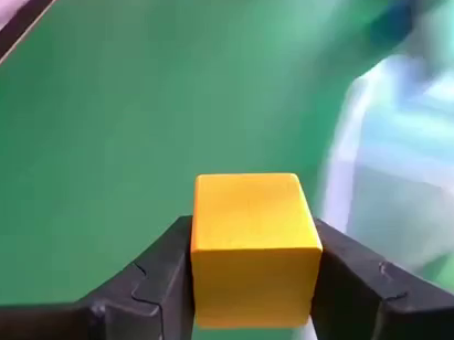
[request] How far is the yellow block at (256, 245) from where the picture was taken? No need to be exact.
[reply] ~3 inches.
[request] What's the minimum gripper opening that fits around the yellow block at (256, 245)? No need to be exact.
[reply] ~1 inch.
